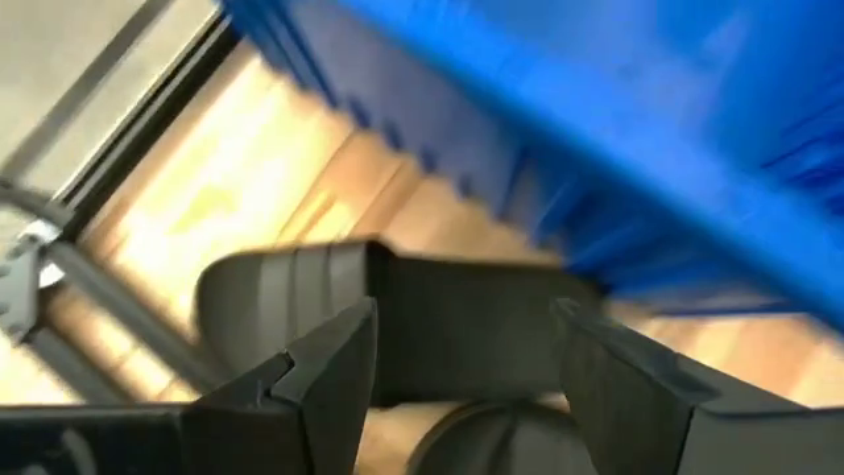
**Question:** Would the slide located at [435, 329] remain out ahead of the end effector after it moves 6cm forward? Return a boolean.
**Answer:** True

